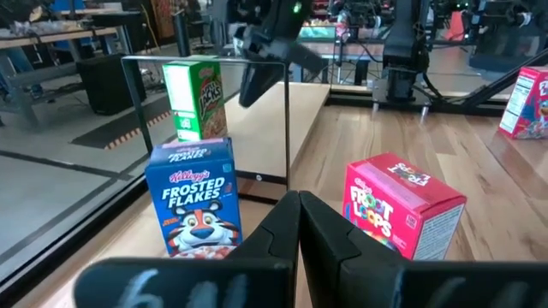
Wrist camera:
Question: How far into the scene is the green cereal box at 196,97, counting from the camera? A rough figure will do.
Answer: 37 cm

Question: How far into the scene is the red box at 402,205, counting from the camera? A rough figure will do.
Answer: 18 cm

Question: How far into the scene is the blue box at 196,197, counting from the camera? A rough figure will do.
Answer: 24 cm

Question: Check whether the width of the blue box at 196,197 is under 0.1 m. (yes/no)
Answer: yes

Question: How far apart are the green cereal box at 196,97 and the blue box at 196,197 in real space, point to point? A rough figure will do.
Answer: 18 cm

